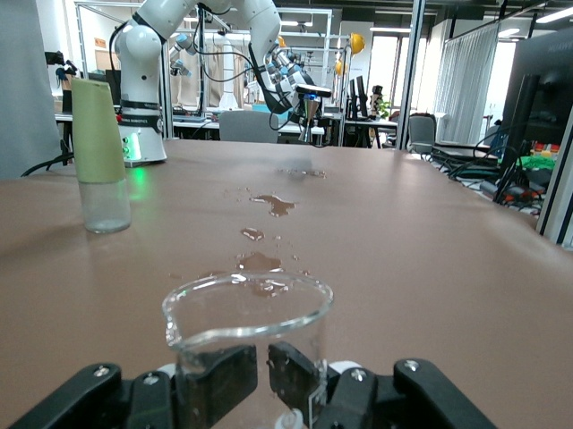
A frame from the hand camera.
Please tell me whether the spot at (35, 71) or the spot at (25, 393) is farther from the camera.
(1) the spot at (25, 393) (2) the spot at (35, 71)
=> (2) the spot at (35, 71)
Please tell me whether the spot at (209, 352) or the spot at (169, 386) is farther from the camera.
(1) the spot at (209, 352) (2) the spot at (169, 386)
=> (1) the spot at (209, 352)
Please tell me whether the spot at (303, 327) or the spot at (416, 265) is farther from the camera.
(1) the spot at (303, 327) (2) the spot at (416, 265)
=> (2) the spot at (416, 265)
